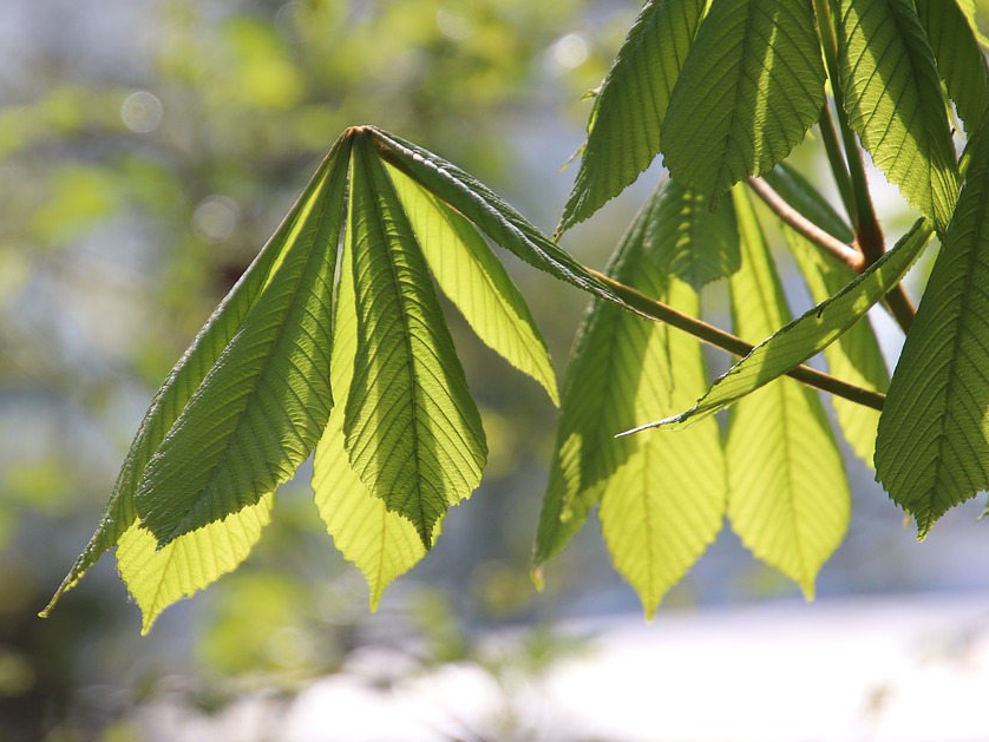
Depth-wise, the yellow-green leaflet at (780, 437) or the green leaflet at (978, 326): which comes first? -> The green leaflet.
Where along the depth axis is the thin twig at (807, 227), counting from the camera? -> 46.9 centimetres.
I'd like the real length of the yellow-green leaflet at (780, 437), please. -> 11.7 centimetres.
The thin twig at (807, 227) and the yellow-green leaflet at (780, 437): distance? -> 8.8 centimetres.
